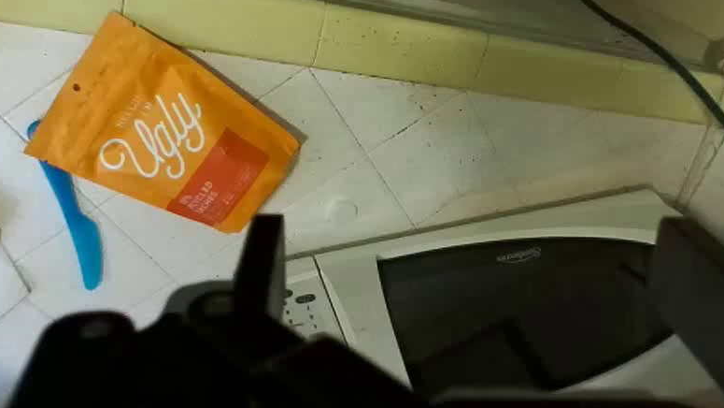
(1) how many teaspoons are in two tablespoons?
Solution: there are six us teaspoons in two us tablespoons.
(2) Could you check which is nearer to the camera, the orange pouch near (168, 132) or the spot at (281, 282)?
Solution: the spot at (281, 282)
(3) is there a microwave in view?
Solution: yes, there is
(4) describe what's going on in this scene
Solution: a dark gripper hangs over a white tiled counter with a yellow tile border along the back. an orange pouch lies partly over a blue plastic knife on the left, and a white microwave with a dark door sits on the right.
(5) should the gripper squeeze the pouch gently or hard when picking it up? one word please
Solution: gently
